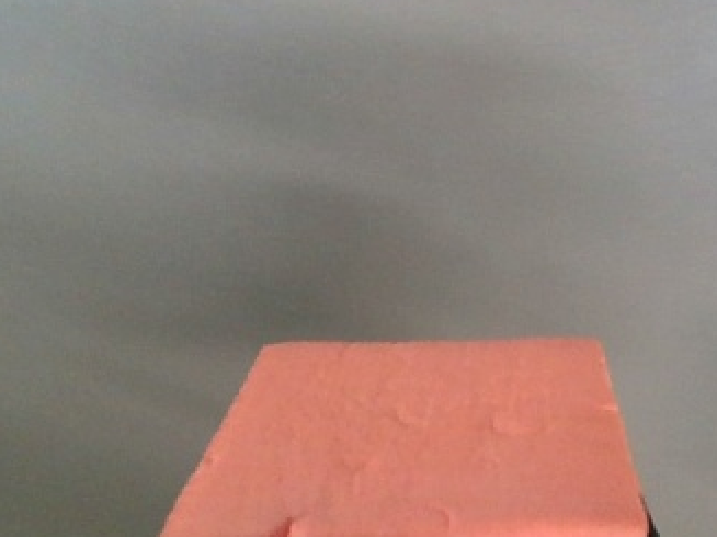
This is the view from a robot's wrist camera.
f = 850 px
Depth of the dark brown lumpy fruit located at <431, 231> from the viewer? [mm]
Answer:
not in this picture
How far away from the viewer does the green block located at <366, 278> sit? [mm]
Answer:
can't see any green block
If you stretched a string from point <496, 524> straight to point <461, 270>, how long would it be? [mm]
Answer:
228 mm
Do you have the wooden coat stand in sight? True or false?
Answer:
false
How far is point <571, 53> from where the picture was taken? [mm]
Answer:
297 mm
